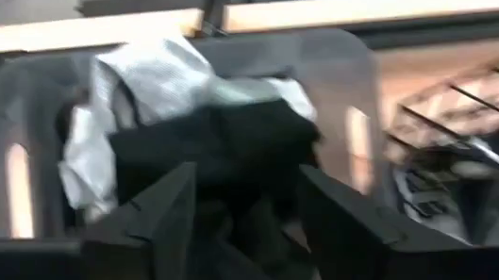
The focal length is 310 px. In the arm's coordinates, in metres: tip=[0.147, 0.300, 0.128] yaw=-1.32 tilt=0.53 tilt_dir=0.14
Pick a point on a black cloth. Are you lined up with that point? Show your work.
Black cloth: pixel (225, 147)
Going straight down, the gripper lands at: (230, 184)
Error right in the image ≈ -0.003 m
Error up in the image ≈ 0.019 m
Image right, in the arm's axes = (cos(yaw), sin(yaw)) = (cos(-1.32), sin(-1.32)) = (0.248, -0.969)
Image up, in the arm's axes = (-sin(yaw), cos(yaw)) = (0.969, 0.248)
Move = error right × image right + error up × image up = -0.003 × (0.248, -0.969) + 0.019 × (0.969, 0.248) = (0.018, 0.008) m
Goal = tip + move = (0.147, 0.300) + (0.018, 0.008) = (0.165, 0.308) m
Length of the move = √(0.018² + 0.008²) = 0.01970 m
Lined up (within 0.02 m)? 0.01970 < 0.02, so yes
